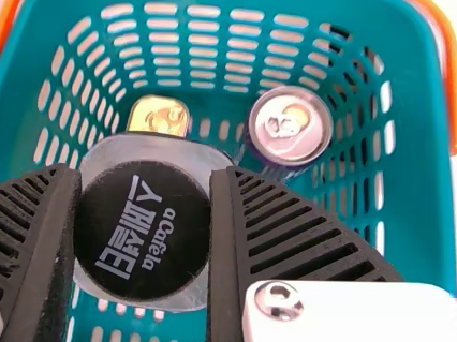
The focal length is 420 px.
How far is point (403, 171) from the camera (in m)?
0.24
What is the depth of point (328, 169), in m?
0.36
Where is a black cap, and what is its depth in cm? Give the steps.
Position in the image: (143, 219)
Opposite edges: (142, 161), (142, 300)
Size in the image = 300 - 161 = 139 px
Real size: about 3.7 cm
Distance from the camera = focal length * real size / size in the image = 420 * 3.7 / 139 = 11.2 cm
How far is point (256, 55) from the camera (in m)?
0.37
